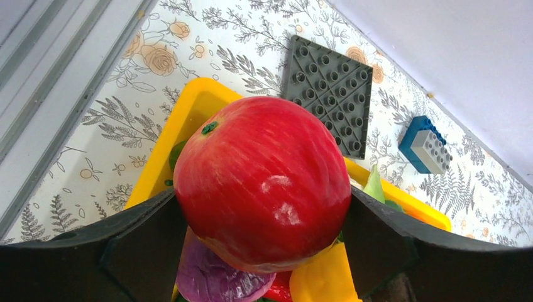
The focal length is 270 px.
Would a stick that only spans the distance from the camera to the yellow pepper near (x=320, y=283) be long enough to touch the glossy red apple from the camera? Answer: yes
In the OpenGL convention, where the camera looks down the negative z axis, which object has a z value nearer to zero, the yellow pepper near (x=320, y=283) or the glossy red apple? Answer: the glossy red apple
